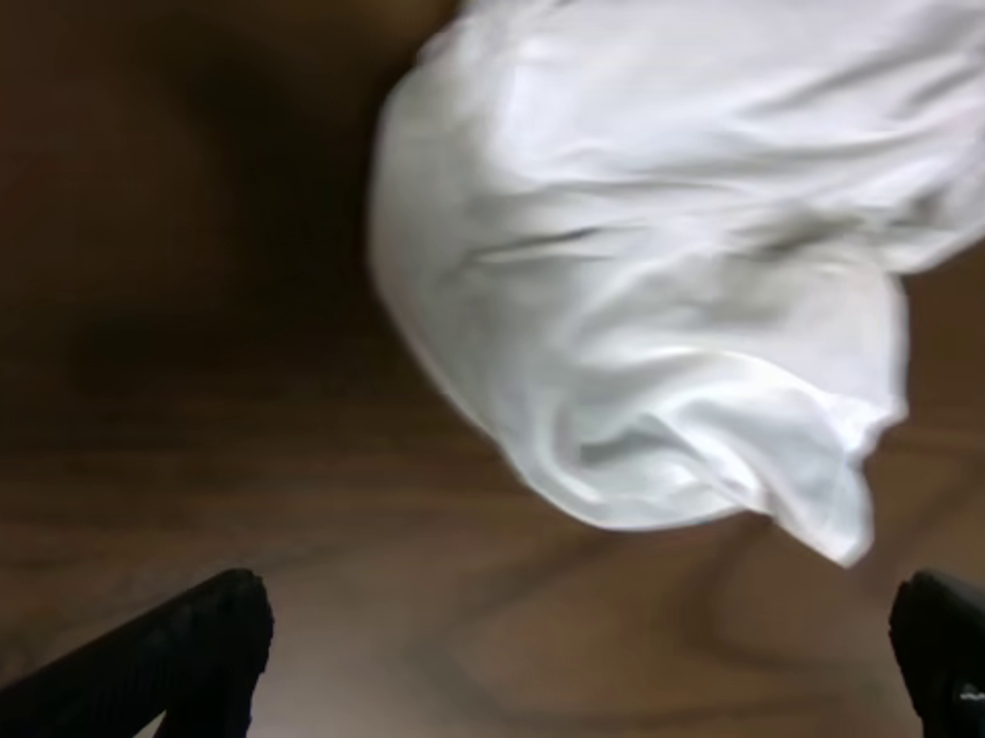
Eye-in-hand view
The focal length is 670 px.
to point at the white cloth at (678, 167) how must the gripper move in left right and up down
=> right: 35 mm, up: 31 mm
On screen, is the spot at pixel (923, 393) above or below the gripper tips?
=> above
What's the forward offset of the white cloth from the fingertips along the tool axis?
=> ~186 mm
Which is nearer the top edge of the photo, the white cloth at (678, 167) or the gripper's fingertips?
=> the white cloth at (678, 167)
